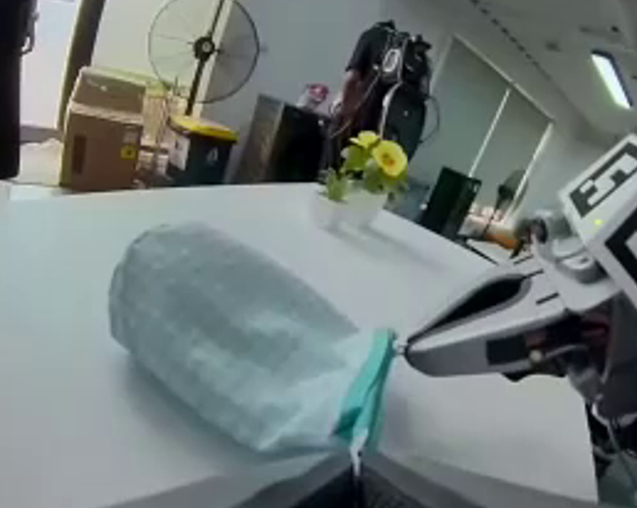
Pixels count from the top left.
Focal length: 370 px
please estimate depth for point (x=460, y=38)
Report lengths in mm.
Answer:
The depth is 3570 mm.
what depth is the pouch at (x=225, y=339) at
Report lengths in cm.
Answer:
I'd say 20.3 cm.
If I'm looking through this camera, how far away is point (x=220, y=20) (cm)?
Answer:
Depth: 255.1 cm.
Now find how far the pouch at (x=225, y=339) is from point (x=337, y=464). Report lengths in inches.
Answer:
About 4.8 in.
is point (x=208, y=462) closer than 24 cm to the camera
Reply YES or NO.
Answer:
YES
